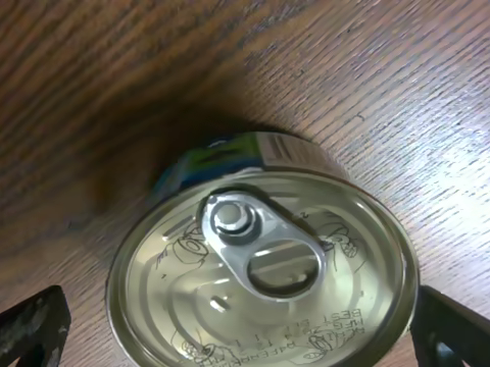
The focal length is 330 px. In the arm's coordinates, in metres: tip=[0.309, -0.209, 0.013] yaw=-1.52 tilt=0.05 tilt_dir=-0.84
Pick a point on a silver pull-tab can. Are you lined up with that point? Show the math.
Silver pull-tab can: pixel (260, 275)
Spot straight below the gripper: (241, 303)
Offset right in the image ≈ 0.005 m
Offset up in the image ≈ 0.017 m
Image right, in the arm's axes = (cos(yaw), sin(yaw)) = (cos(-1.52), sin(-1.52)) = (0.051, -0.999)
Image up, in the arm's axes = (-sin(yaw), cos(yaw)) = (0.999, 0.051)
Move = offset right × image right + offset up × image up = 0.005 × (0.051, -0.999) + 0.017 × (0.999, 0.051) = (0.017, -0.004) m
Goal = tip + move = (0.309, -0.209) + (0.017, -0.004) = (0.326, -0.213) m
Distance to move = √(0.017² + (-0.004)²) = 0.017 m
Lined up (within 0.02 m)? 0.017 < 0.02, so yes
